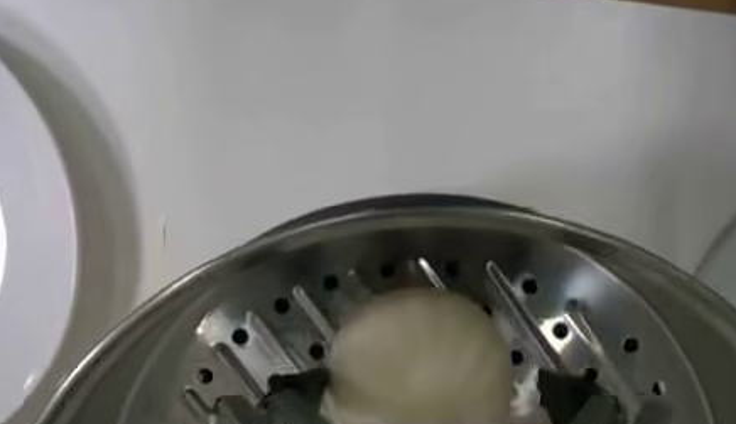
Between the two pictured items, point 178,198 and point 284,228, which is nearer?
point 284,228

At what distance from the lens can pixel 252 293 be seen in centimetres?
24.0

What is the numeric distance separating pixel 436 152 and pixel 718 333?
0.769 feet

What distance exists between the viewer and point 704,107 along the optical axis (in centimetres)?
38.1

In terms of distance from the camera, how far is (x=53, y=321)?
1.213ft

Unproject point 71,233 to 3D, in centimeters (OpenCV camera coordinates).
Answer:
(-18.9, 1.5, 36.7)

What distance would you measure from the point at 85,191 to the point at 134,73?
0.09 m

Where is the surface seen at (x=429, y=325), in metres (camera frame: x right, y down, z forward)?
(0.026, 0.047, 0.227)

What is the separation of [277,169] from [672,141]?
0.28 m

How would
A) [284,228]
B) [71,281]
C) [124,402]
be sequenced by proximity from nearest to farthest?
1. [284,228]
2. [124,402]
3. [71,281]

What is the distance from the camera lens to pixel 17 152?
373 millimetres

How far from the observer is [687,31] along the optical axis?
1.248ft

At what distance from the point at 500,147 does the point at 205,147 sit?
201 millimetres

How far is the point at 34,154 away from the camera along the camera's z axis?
0.37m

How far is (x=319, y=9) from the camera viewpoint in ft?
1.24

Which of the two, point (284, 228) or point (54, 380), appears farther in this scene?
point (54, 380)

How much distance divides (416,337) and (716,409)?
5.49 inches

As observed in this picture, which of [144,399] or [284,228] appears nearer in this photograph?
[284,228]

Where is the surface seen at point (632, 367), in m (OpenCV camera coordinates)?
(0.121, 0.071, 0.240)

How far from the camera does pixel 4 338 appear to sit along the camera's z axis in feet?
1.25

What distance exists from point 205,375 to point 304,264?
0.07 m

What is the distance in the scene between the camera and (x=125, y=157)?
38.5cm

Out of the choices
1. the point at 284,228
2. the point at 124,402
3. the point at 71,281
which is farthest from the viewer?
the point at 71,281
